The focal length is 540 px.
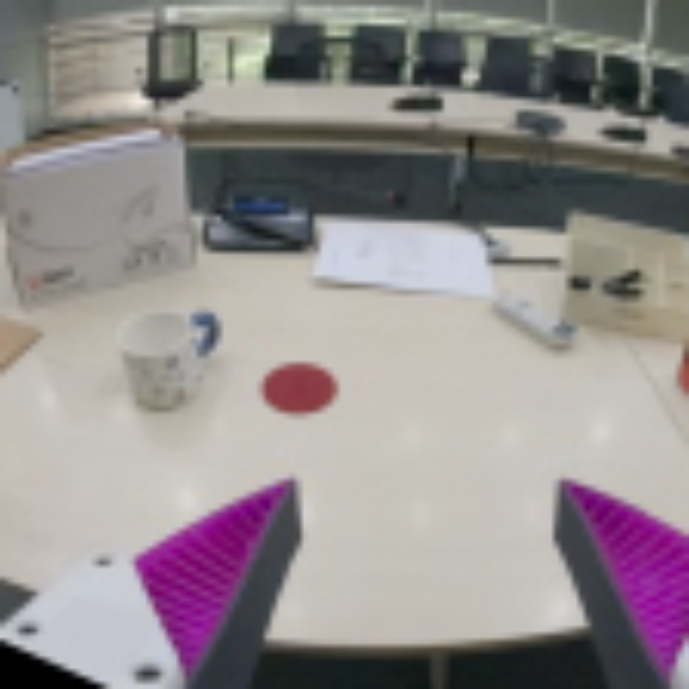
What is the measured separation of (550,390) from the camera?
644 mm

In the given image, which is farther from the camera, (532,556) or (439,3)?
(439,3)

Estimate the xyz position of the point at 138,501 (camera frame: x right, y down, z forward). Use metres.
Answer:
(-0.212, 0.160, 0.500)

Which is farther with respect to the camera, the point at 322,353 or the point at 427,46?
the point at 427,46

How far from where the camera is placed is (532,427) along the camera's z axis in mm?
591

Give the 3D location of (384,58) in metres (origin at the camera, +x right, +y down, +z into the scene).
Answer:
(0.292, -2.568, 4.369)

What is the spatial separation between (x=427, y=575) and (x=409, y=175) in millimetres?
2345

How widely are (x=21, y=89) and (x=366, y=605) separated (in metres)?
5.33

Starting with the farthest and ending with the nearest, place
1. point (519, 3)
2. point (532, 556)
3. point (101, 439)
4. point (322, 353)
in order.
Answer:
point (519, 3) > point (322, 353) > point (101, 439) > point (532, 556)

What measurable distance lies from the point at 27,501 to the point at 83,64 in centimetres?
546.8

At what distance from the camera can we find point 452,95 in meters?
2.51

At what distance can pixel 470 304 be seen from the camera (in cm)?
81.4

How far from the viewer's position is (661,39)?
4.90 m

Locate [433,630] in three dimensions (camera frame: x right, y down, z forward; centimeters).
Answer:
(6.4, 23.9, 39.6)

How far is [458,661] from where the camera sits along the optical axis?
40.55 inches

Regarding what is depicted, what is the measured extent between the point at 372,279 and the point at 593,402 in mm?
398

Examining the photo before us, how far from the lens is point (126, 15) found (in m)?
4.24

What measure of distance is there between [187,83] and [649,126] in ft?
11.51

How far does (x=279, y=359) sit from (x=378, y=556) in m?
0.31

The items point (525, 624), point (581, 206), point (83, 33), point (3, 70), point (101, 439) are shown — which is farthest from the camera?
point (83, 33)

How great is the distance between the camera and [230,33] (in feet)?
14.95

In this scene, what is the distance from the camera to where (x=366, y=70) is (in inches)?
175.84

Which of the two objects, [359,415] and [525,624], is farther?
[359,415]
